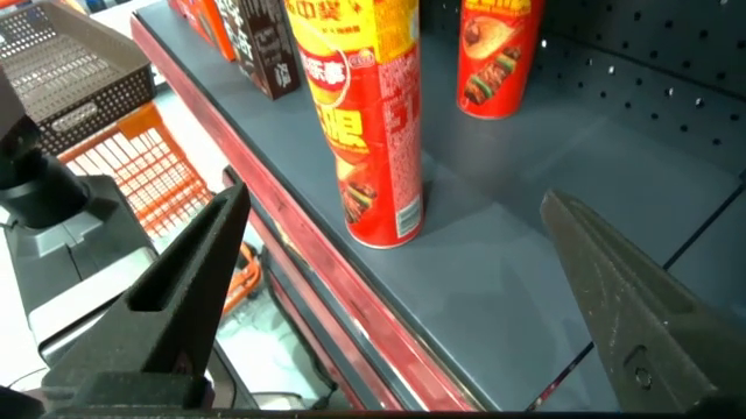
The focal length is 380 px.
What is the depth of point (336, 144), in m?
0.249
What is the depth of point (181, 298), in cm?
7.7
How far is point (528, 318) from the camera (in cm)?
26.6
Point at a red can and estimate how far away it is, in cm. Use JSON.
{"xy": [498, 38], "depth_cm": 35.1}
